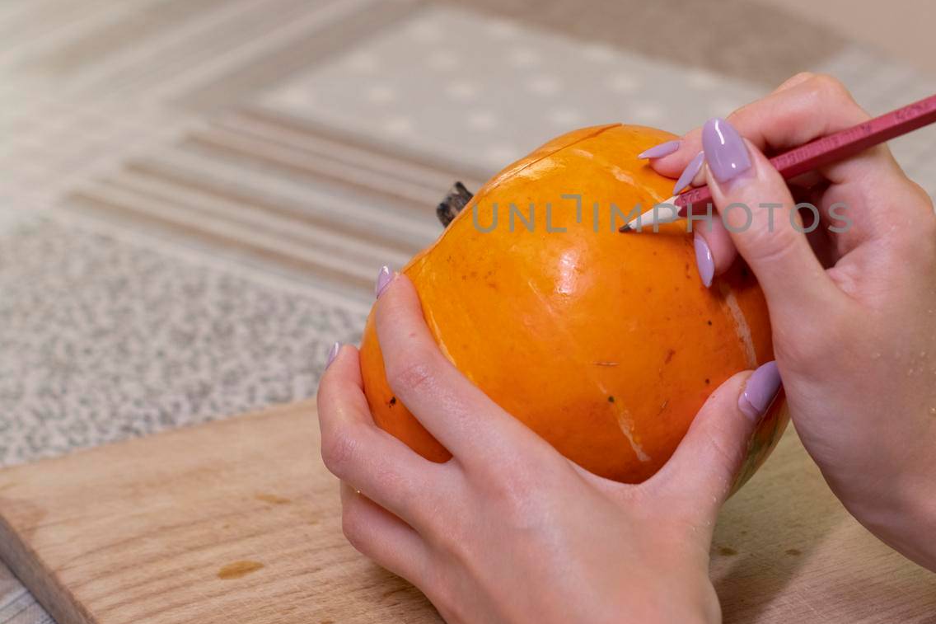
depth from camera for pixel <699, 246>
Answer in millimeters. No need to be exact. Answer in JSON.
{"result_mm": 718}
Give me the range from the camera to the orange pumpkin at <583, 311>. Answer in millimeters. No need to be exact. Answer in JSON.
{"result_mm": 713}
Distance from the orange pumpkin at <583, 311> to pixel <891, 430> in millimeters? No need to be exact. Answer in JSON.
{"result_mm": 112}
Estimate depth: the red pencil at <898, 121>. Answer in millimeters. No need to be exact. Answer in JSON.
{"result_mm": 673}
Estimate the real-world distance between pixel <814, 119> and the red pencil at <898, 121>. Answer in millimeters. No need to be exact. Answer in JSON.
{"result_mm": 51}
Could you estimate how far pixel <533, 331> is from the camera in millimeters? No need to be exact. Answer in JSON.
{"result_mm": 713}
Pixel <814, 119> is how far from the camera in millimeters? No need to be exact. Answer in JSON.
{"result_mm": 718}
